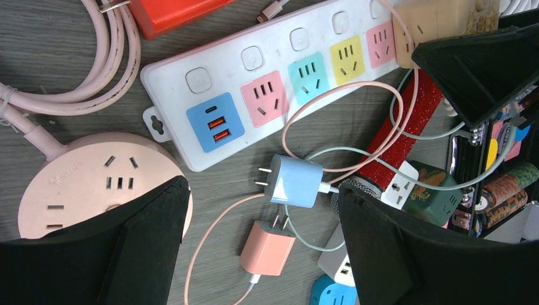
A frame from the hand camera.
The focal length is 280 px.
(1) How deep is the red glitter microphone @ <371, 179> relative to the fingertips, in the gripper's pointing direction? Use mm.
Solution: Approx. 77 millimetres.
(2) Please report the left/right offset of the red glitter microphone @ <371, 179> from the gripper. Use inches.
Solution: I'd say 4.2 inches to the right.
